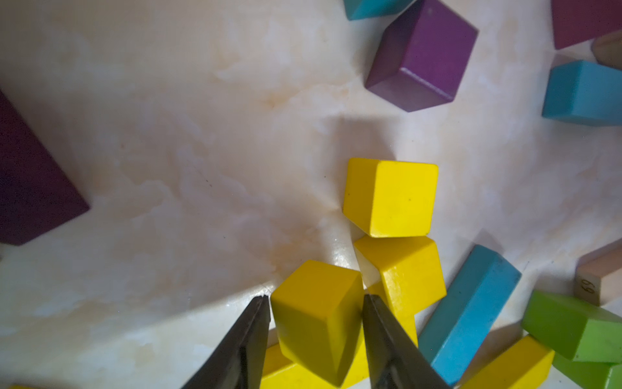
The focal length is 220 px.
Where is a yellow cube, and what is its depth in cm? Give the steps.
Location: (389, 188)
Edges: (386, 237), (393, 161)
Size in the image = sqrt((393 - 386)**2 + (237 - 161)**2) = 76 px
True size ~ 3.0 cm
Distance from the camera = focal length * true size / size in the image = 220 * 3.0 / 76 = 8.7 cm
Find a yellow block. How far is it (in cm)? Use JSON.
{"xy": [519, 370], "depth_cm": 14.6}
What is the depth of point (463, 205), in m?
0.138
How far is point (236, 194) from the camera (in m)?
0.102
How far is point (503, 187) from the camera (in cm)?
14.4
